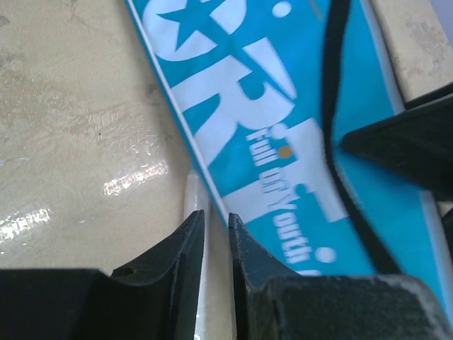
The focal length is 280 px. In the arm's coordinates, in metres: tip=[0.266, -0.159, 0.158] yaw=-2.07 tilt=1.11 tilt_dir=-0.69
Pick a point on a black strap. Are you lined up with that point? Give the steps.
Black strap: pixel (330, 70)
Where the gripper would land if lowered vertically: (168, 227)
Error right in the image ≈ 0.104 m
Error up in the image ≈ 0.125 m
Image right, in the arm's axes = (cos(yaw), sin(yaw)) = (cos(-2.07), sin(-2.07)) = (-0.479, -0.878)
Image up, in the arm's axes = (-sin(yaw), cos(yaw)) = (0.878, -0.479)
Move = error right * image right + error up * image up = 0.104 * (-0.479, -0.878) + 0.125 * (0.878, -0.479) = (0.060, -0.151) m
Goal = tip + move = (0.266, -0.159) + (0.060, -0.151) = (0.326, -0.310) m
Distance to move = sqrt(0.060^2 + (-0.151)^2) = 0.162 m
Lined up (within 0.02 m)? 0.162 >= 0.02, so no
